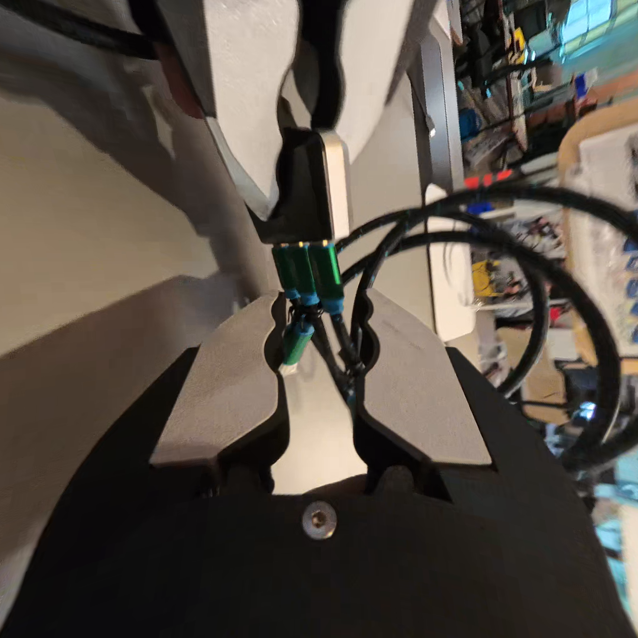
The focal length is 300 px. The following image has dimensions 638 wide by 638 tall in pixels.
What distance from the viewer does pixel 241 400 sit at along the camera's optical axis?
0.077m

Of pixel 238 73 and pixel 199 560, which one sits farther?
pixel 238 73

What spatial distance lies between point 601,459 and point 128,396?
20.2 cm

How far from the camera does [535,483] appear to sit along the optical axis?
0.058 metres

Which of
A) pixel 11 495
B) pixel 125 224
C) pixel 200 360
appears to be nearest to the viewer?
pixel 200 360

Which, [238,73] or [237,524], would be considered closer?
[237,524]

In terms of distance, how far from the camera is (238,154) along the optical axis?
110mm

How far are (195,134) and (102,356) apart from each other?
0.140 metres

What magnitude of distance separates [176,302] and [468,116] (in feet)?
14.530

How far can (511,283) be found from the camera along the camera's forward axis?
204.7 cm

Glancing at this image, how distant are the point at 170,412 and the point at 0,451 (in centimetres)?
10.5

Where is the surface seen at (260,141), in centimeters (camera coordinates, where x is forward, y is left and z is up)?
(10.9, 2.1, 6.6)

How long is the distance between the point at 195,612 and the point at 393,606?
2.7cm

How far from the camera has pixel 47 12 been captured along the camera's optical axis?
12.3 cm

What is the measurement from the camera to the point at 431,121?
421mm

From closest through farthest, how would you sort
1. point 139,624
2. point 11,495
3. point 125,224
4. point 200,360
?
point 139,624, point 200,360, point 11,495, point 125,224

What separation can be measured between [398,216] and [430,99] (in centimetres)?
43.0

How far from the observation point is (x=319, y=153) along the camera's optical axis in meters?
0.107

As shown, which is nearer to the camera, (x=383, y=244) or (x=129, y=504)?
(x=129, y=504)

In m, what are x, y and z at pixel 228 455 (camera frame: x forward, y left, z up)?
(0.065, 0.019, -0.029)

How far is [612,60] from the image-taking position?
4.366m

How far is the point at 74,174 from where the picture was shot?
142 millimetres

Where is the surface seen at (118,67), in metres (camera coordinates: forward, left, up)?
(0.156, 0.105, 0.132)
